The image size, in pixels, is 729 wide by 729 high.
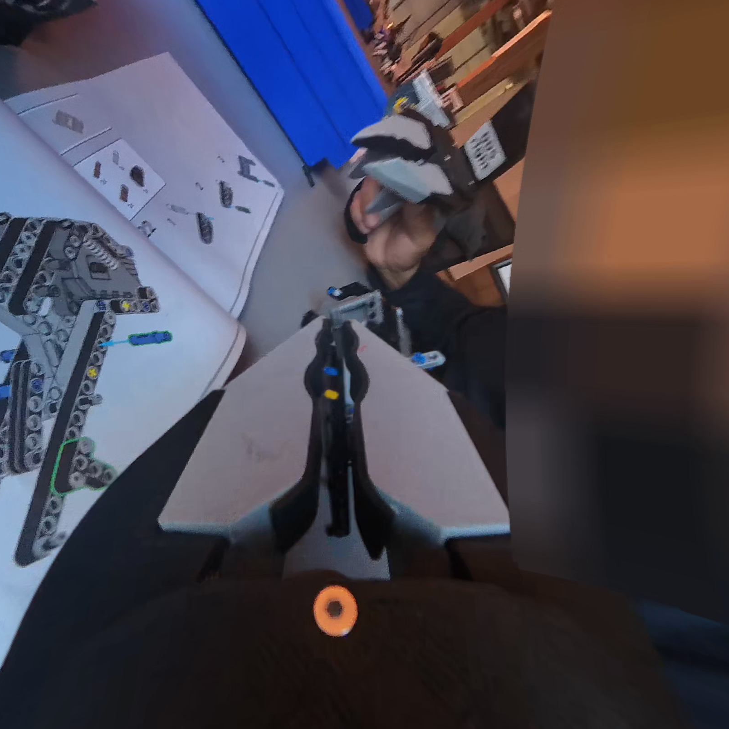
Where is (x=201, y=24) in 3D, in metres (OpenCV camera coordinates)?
(-0.156, -0.323, 0.326)

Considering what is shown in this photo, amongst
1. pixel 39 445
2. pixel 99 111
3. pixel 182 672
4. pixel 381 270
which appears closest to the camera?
pixel 182 672

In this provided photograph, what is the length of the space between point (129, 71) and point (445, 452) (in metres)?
0.290

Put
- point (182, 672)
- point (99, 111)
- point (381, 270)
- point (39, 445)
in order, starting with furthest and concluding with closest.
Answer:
point (381, 270) → point (99, 111) → point (39, 445) → point (182, 672)

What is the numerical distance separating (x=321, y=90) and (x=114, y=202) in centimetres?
29.9

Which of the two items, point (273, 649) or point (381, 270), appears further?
point (381, 270)

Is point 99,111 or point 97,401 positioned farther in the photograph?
point 99,111

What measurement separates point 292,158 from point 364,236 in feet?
0.388

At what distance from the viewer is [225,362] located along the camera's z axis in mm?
158

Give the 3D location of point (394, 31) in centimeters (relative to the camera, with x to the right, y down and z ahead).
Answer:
(19.3, -233.0, 251.6)

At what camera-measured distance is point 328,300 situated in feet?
1.083

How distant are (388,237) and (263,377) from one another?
32.9 centimetres

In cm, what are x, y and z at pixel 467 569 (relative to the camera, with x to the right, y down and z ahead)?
(1.6, 3.3, 6.1)

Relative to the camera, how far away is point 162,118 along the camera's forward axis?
8.67 inches

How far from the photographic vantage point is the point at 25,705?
4.3 cm

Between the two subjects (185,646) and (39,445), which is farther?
(39,445)

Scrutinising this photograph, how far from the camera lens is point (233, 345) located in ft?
0.541

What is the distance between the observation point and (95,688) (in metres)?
0.042

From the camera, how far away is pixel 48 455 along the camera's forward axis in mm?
101

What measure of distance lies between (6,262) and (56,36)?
16.6 centimetres

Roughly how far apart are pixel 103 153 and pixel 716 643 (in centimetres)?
41.9

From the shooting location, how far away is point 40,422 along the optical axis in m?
0.102

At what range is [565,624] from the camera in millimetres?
55
